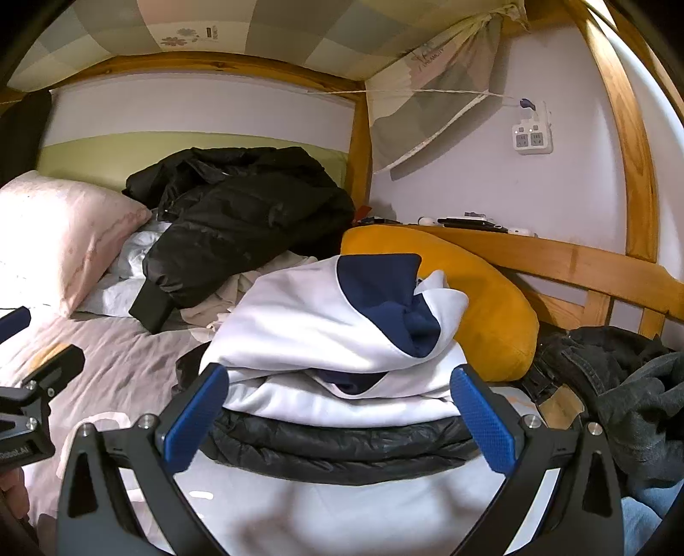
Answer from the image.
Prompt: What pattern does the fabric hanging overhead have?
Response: It has a pattern of large checks in muted colours.

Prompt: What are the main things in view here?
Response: Clothes, cushions, bedding, a wooden bed frame, a power socket and a gripper.

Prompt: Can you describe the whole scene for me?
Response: A wooden-framed bunk bed stands against a pale wall, with clothes and cushions piled on its mattress. A folded white and navy garment sits on a black padded one in the middle, between the blue-padded jaws of a gripper. Another black jacket lies heaped behind them, and dark denim is bunched up on the right.

Prompt: the spot at x=226, y=290 or the yellow cushion at x=492, y=300 nearer to camera
Response: yellow cushion at x=492, y=300

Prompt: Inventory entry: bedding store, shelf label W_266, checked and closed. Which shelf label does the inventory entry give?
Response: The entry gives the shelf label W_266.

Prompt: As seen in the photo, which lies farther from the camera: the spot at x=179, y=348 or the folded black puffer at x=342, y=445?
Response: spot at x=179, y=348

